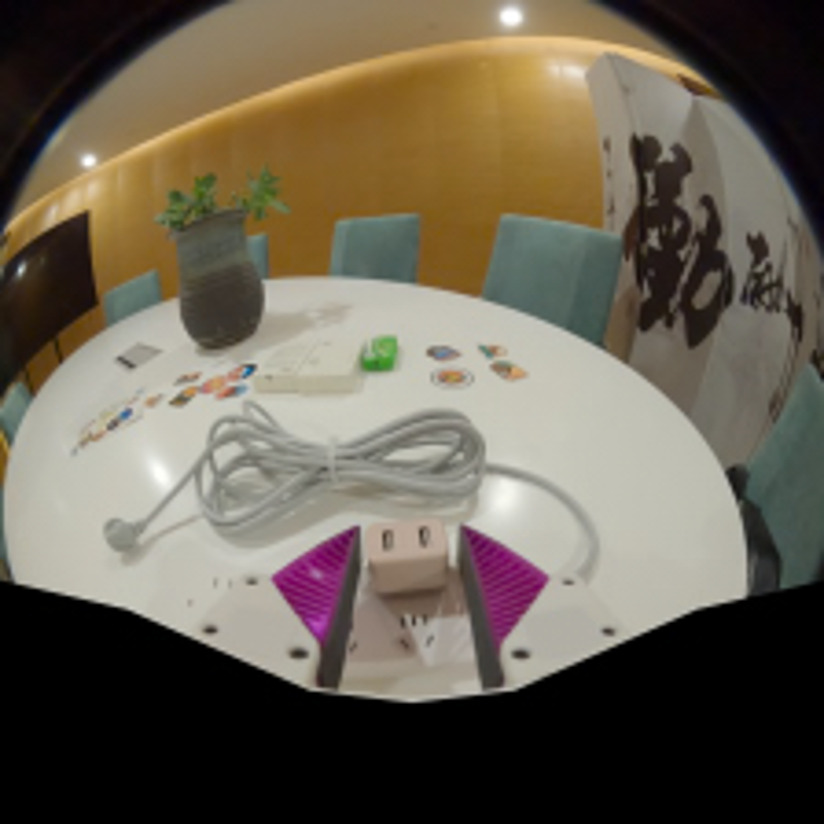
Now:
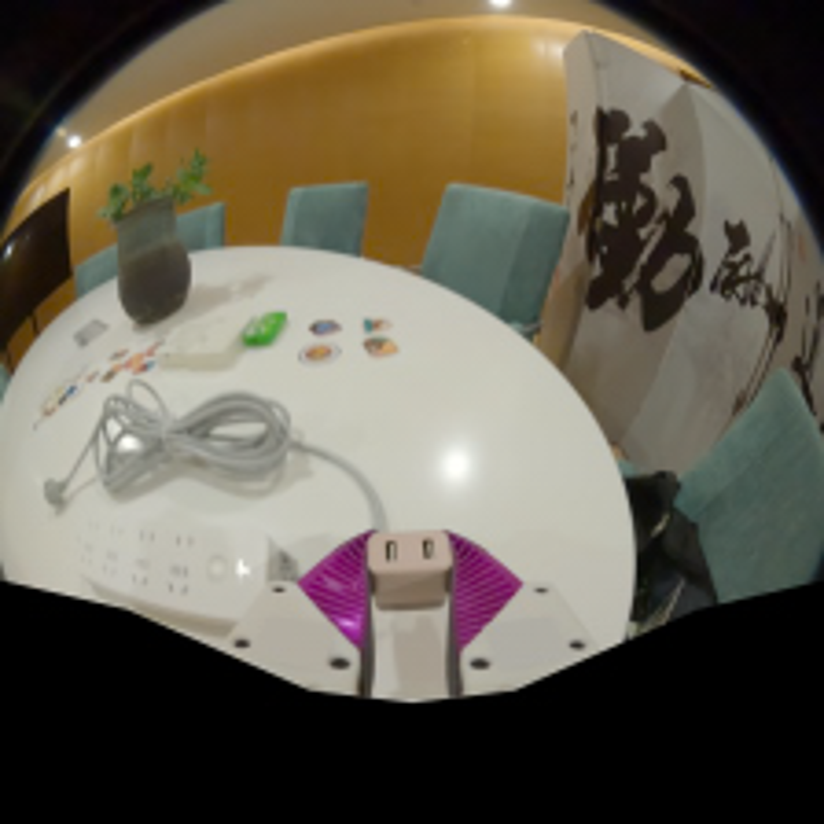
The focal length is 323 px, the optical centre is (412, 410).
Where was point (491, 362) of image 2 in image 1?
[606, 382]
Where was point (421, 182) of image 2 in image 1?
[456, 214]
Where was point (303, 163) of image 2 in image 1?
[335, 197]
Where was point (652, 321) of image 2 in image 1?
[695, 337]
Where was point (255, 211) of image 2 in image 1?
[289, 246]
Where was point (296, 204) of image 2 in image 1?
[344, 235]
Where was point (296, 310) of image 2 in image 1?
[404, 336]
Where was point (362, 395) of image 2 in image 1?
[517, 416]
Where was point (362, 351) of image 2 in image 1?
[493, 375]
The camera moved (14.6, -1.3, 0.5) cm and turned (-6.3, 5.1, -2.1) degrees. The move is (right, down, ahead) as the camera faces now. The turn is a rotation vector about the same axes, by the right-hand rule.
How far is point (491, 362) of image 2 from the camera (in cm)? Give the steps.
Same point in image 1: (606, 382)
Lens distortion: too large to triangulate
Depth by eye ≈ 42.6 cm
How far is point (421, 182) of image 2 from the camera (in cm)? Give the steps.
Same point in image 1: (456, 214)
Lens distortion: too large to triangulate
Depth by eye ≈ 194.5 cm
